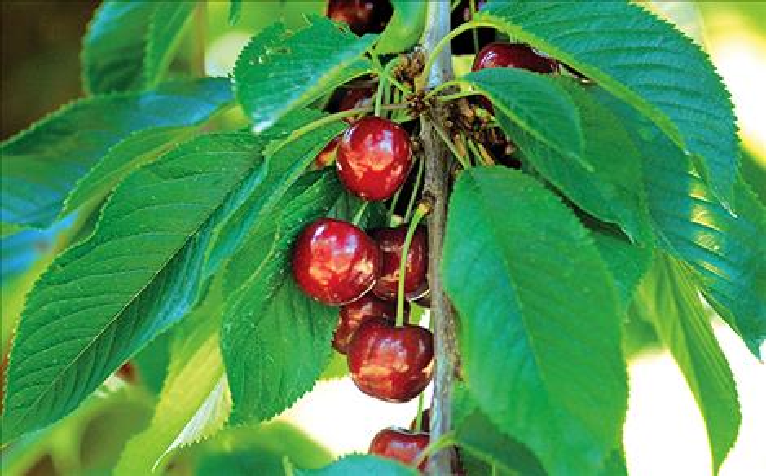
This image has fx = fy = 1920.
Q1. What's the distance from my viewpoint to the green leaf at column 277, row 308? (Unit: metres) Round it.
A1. 0.54 m.

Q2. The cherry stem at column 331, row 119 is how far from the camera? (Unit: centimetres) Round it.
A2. 55 cm.

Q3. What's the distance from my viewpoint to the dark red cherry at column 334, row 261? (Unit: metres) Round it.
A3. 0.52 m.

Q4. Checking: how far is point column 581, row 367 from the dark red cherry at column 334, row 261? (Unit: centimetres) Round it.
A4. 9 cm.

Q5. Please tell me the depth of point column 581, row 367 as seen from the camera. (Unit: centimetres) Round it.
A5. 45 cm.

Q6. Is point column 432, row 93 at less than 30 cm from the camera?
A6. No.

